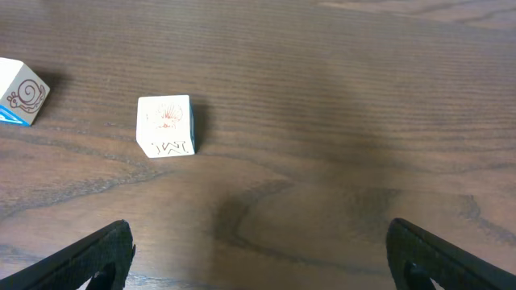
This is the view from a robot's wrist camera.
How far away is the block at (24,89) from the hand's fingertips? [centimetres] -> About 17.1 centimetres from the block at (24,89).
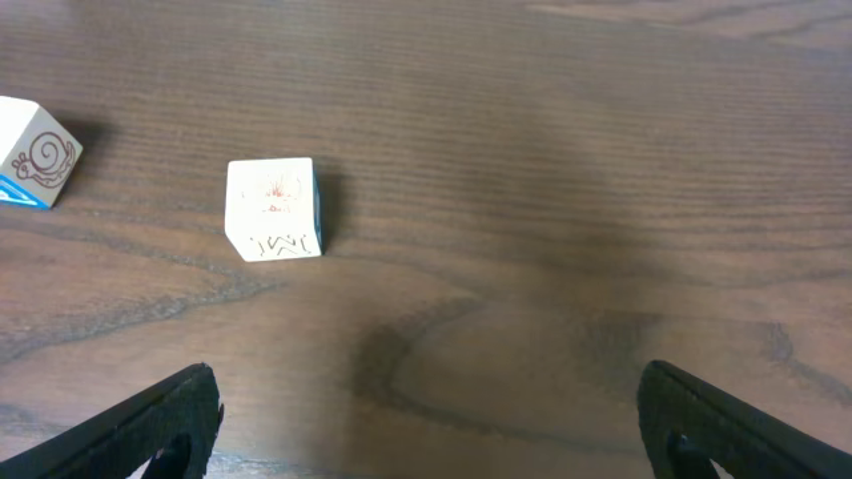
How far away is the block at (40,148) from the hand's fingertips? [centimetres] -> About 17.1 centimetres from the block at (40,148).
